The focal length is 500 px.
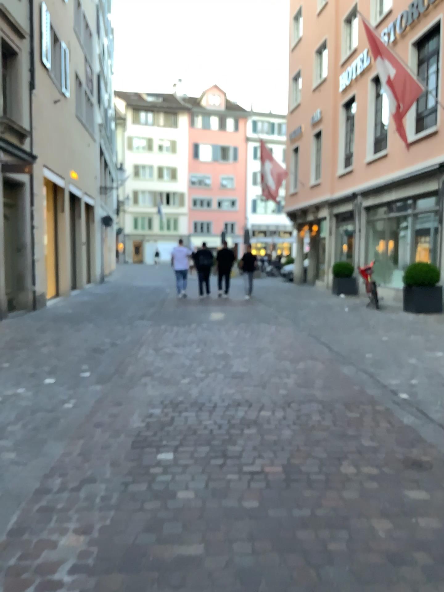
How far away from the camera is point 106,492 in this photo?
8.82ft

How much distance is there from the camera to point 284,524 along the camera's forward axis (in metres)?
2.34

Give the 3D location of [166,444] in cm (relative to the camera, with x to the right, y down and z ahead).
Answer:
(-37, 104, 335)

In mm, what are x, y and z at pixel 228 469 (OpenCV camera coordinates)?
(47, 1064, 2949)

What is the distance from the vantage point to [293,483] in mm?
2768

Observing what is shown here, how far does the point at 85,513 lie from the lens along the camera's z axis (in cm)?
247

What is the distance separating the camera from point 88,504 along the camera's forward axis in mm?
2566

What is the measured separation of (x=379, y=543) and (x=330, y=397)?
2273mm

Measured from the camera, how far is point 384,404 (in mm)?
4258

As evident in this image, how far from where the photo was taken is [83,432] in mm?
3623

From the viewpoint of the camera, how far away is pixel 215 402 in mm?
4270

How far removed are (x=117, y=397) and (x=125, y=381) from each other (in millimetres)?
528

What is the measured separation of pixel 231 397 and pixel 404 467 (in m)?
1.75

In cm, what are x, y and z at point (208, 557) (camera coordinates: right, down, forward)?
(-5, 112, 209)

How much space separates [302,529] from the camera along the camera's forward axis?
2.30 meters
